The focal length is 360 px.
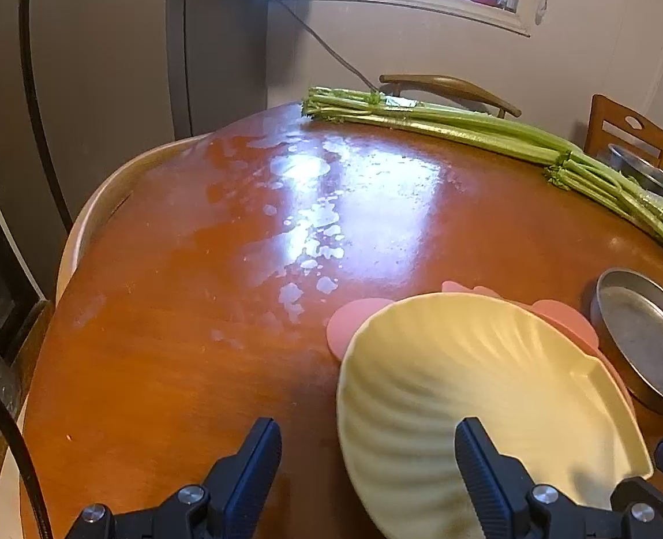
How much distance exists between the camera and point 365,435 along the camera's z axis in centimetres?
11.8

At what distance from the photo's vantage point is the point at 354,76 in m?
1.165

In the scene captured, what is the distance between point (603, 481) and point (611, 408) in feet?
0.127

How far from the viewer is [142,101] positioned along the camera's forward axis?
0.632 metres

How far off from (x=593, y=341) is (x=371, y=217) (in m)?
0.188

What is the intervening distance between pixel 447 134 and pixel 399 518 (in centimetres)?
46.3

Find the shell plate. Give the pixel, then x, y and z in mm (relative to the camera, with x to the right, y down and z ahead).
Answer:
(466, 391), at (59, 53, 140)

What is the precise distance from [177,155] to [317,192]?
0.655 feet

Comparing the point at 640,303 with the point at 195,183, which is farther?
the point at 195,183

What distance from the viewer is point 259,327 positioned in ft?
0.636

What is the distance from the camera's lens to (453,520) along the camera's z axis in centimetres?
9.5

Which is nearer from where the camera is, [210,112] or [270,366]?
[270,366]

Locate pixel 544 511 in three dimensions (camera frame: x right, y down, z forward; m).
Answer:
(0.047, 0.053, 0.055)

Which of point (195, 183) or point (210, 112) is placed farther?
point (210, 112)

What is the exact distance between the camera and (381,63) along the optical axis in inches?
44.06

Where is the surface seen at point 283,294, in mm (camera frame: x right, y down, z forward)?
(-29, 14, 214)

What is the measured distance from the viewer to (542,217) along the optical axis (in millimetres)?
319

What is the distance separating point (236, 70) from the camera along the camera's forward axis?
924 mm
